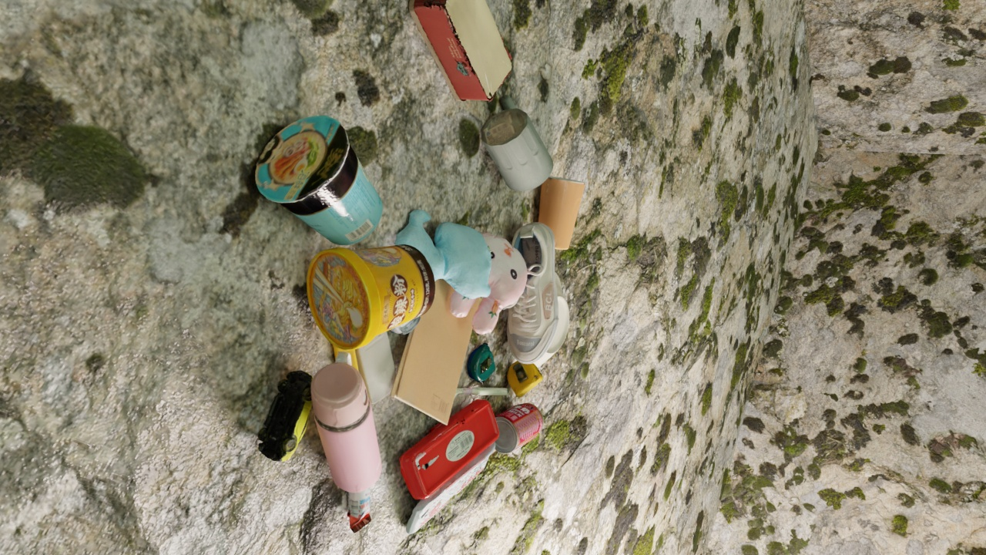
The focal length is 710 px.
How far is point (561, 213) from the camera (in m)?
1.210
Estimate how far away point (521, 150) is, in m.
1.067
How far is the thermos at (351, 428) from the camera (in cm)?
84.8
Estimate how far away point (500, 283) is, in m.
1.058
